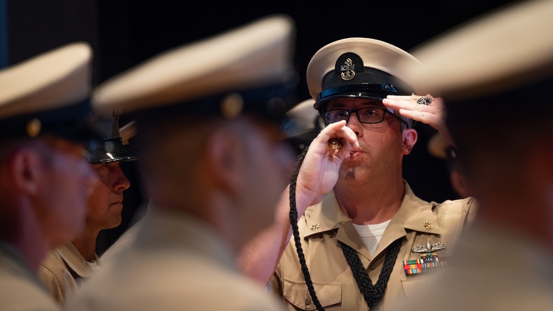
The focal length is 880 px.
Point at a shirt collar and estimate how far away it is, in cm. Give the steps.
Position in the image: (397, 223)
Edges: (304, 215), (434, 216)
Apparent span = sqrt((434 - 304)^2 + (216 - 215)^2) = 130 px
True span ≈ 20.6 cm
Distance from the camera = focal length * true span / apparent span = 880 * 20.6 / 130 = 139.4 cm
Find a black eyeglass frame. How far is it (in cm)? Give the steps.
Position in the image: (360, 121)
Edges: (322, 113), (407, 123)
Apparent span = sqrt((407 - 322)^2 + (123 - 113)^2) = 86 px
True span ≈ 13.5 cm
Distance from the camera = focal length * true span / apparent span = 880 * 13.5 / 86 = 138.1 cm
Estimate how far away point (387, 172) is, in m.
1.409
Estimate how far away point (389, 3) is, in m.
1.875
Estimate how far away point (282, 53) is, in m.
0.935
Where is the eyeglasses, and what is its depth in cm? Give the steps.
Position in the image: (361, 115)
Edges: (323, 115), (408, 125)
Apparent span = sqrt((408 - 323)^2 + (125 - 115)^2) = 86 px
True span ≈ 13.5 cm
Distance from the camera = focal length * true span / apparent span = 880 * 13.5 / 86 = 138.1 cm
